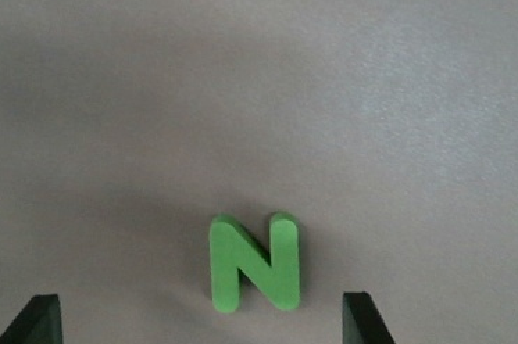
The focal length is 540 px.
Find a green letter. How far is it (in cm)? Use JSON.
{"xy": [254, 264], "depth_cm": 17.8}
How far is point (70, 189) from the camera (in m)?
0.184
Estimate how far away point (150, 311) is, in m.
0.188
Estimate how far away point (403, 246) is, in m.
0.185
